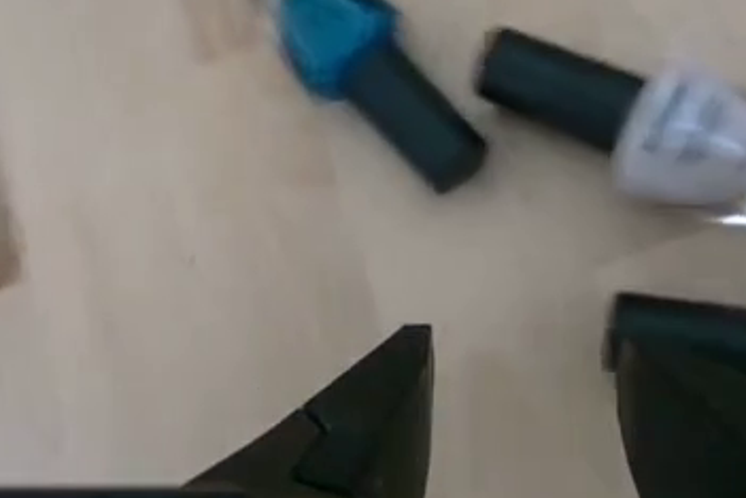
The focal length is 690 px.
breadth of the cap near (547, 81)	0.014 m
